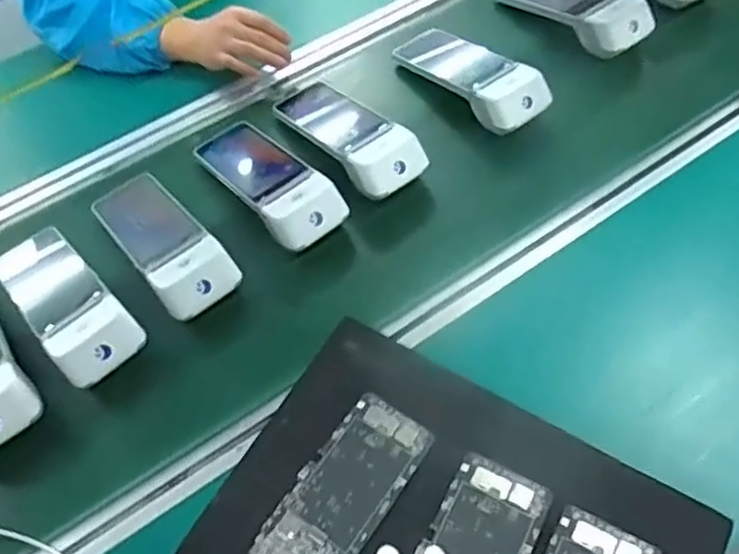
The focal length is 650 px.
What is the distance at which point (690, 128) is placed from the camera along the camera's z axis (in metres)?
0.791

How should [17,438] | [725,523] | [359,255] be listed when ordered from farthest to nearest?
[359,255] > [17,438] > [725,523]

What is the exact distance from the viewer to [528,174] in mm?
883

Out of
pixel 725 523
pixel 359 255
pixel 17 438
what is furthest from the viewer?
pixel 359 255

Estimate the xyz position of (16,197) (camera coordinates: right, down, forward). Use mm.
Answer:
(-439, -99, 810)

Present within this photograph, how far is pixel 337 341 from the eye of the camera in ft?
1.899

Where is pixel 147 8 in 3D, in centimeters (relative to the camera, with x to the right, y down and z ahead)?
(-31.0, -37.5, 90.9)

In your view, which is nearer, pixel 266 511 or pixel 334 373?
pixel 266 511

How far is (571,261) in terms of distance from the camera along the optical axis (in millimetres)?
684

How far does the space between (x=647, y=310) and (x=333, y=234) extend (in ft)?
1.112

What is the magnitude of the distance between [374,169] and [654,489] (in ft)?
1.382

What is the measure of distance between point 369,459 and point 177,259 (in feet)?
0.978

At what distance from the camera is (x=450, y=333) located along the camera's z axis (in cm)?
63.6

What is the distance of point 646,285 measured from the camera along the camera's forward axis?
67.3cm

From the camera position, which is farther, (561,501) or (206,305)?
(206,305)

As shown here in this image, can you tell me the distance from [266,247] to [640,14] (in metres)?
0.581

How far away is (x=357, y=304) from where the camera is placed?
75.3cm

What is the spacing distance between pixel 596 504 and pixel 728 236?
1.242 ft

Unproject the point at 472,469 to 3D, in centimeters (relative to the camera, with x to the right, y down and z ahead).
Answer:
(8.0, 15.0, 50.5)

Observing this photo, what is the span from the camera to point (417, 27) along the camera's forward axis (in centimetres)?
93.7

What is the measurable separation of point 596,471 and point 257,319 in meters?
0.375

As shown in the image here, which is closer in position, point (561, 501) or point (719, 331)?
point (561, 501)

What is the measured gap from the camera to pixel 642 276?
0.678m
